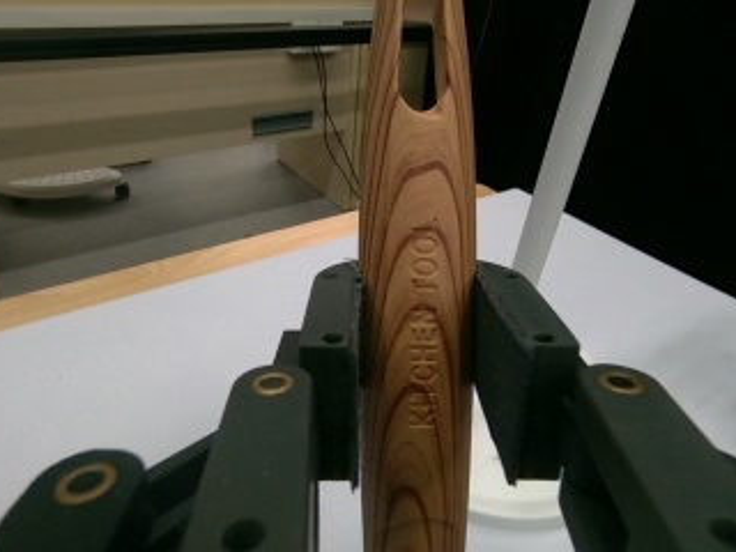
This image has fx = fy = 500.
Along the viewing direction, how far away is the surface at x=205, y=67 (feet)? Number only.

4.5

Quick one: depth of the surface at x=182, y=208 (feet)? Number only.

6.1

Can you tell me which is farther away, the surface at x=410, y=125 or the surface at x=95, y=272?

surface at x=95, y=272

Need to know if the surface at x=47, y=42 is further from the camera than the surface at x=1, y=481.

yes

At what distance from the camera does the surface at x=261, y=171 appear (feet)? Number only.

7.0

